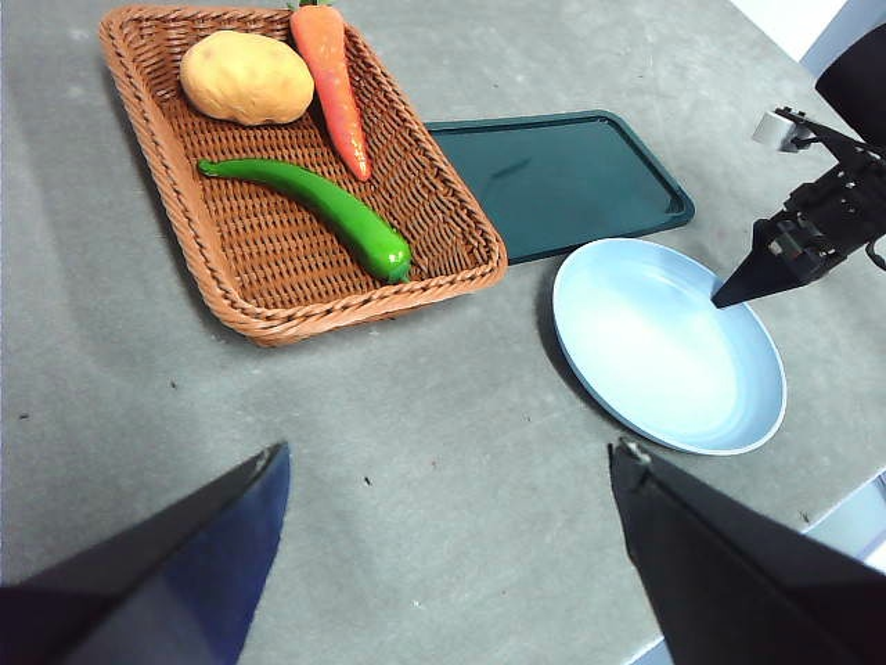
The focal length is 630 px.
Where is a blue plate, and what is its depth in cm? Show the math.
Location: (687, 370)
Edges: (570, 255), (764, 441)
Size in pixels = √((764 - 570)² + (441 - 255)²) = 269 px
True size ≈ 19.7 cm
Depth = focal length × true size / size in pixels = 630 × 19.7 / 269 = 46.1 cm
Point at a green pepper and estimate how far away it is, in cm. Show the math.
Location: (374, 241)
Edges: (236, 159), (410, 263)
Size in pixels = √((410 - 236)² + (263 - 159)²) = 203 px
True size ≈ 14.3 cm
Depth = focal length × true size / size in pixels = 630 × 14.3 / 203 = 44.4 cm
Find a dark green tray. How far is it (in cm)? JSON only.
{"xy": [568, 180], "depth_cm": 59.7}
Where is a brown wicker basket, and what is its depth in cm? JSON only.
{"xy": [274, 276], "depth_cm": 41.1}
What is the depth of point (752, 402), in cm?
48.9
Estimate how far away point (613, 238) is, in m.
0.530
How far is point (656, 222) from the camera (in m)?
0.604
